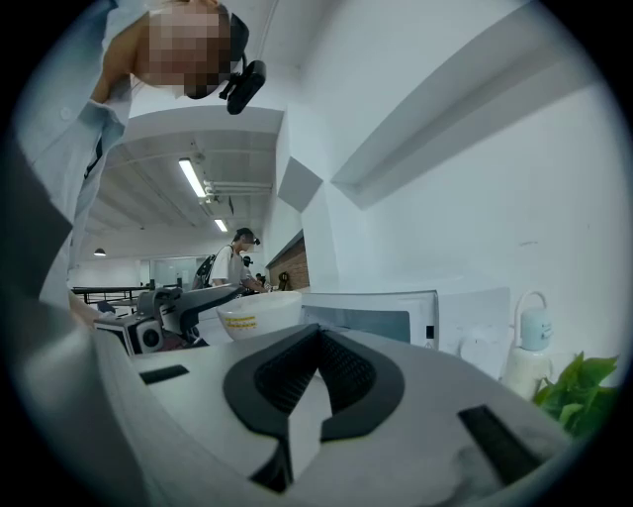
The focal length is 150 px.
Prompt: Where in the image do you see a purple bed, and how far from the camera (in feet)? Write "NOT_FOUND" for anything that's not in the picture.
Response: NOT_FOUND

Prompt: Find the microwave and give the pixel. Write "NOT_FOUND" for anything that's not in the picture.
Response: (x=371, y=322)

